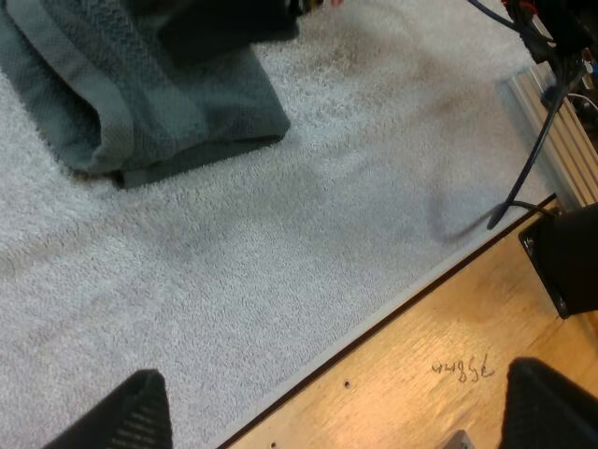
**Question:** Distance of the folded towel located at (x=141, y=94) from the lens (m)?
**Answer:** 0.334 metres

**Question:** Estimate how far from the lens pixel (x=110, y=258) is. (Unit: m)
**Answer:** 0.335 metres

**Question:** How far off is the folded towel located at (x=141, y=94) from pixel (x=242, y=181) (m)?
**Answer:** 0.092 metres

